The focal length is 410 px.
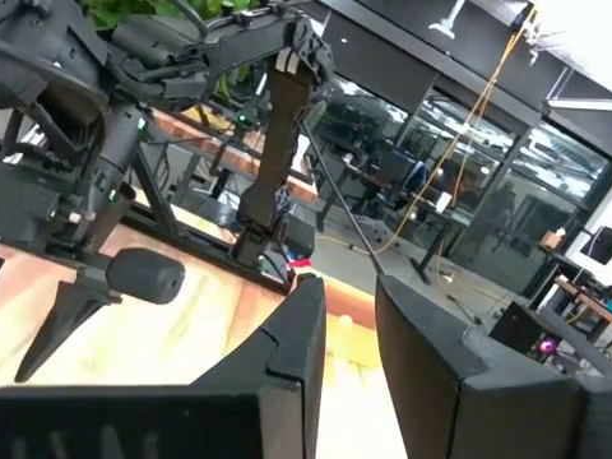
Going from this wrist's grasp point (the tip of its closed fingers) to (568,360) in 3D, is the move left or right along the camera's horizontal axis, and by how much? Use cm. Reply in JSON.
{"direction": "right", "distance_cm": 209.4}

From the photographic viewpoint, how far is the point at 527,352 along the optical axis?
10.254ft

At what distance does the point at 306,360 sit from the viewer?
0.221 feet

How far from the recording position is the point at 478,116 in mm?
4494

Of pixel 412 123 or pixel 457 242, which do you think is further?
pixel 457 242

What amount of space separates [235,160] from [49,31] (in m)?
1.448

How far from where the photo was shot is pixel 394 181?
4439mm

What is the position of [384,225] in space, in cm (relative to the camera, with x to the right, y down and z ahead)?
(87.4, -5.2, 462.0)

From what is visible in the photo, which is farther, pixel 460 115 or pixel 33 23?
pixel 460 115

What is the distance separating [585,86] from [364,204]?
2.723 metres

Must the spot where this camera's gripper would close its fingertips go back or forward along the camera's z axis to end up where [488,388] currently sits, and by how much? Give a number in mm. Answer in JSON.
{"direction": "back", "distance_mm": 55}

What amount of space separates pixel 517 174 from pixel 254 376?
5.306m

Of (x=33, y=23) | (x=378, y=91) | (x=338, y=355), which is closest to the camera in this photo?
(x=33, y=23)

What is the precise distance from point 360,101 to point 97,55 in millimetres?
4308

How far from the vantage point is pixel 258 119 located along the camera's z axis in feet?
6.330

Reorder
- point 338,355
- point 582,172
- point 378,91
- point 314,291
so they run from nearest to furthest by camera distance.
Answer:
point 314,291 < point 338,355 < point 378,91 < point 582,172

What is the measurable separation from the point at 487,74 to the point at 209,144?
3.805m

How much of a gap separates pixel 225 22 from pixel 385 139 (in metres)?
4.253

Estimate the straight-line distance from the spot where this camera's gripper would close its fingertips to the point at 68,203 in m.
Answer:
0.220

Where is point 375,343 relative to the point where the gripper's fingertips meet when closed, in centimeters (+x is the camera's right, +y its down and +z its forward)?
(9.2, 15.6, 52.6)

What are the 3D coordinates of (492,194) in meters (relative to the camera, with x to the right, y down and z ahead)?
(2.173, -0.409, 4.765)

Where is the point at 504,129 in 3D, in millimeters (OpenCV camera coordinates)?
(2212, -1117, 4551)

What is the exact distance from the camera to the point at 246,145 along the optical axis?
1.748 meters

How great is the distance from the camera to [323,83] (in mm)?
541

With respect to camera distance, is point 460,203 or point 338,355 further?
point 460,203

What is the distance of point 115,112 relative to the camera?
301 mm

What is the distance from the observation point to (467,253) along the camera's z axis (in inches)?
194.99
